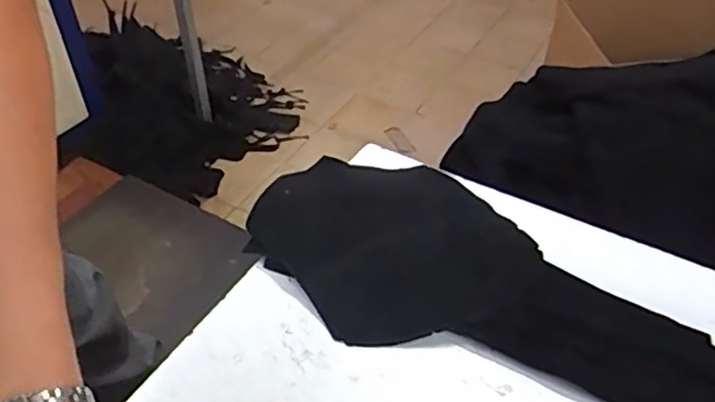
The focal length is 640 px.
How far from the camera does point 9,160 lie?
0.284m

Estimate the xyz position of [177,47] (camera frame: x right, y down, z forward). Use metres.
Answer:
(-0.578, -0.492, 2.093)

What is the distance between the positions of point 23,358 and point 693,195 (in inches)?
32.49

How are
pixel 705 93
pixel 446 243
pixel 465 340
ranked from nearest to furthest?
pixel 465 340
pixel 446 243
pixel 705 93

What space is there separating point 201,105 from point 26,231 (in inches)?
61.41

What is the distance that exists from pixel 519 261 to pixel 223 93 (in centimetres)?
158.7

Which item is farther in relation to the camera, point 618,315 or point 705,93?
point 705,93

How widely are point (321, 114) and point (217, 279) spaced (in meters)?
0.787

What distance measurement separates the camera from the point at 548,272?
0.494 metres

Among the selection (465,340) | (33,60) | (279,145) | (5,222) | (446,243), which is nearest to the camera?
(5,222)

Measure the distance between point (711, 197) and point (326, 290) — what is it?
60.7cm

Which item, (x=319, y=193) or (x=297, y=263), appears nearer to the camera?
(x=297, y=263)

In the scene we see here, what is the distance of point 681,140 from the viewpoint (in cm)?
82.6

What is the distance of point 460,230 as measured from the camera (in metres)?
0.535

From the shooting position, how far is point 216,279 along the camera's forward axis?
127.4cm

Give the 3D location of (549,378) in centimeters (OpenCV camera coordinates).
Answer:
(13.6, 12.5, 44.3)

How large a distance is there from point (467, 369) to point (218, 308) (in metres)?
0.190

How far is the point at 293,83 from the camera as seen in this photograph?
2023 millimetres

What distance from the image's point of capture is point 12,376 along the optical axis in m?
0.267

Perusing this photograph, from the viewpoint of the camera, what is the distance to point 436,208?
1.827 feet

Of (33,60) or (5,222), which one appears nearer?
(5,222)

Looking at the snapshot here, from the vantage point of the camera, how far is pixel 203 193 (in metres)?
1.666

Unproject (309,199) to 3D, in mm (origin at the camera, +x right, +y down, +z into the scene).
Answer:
(-41, -1, 551)
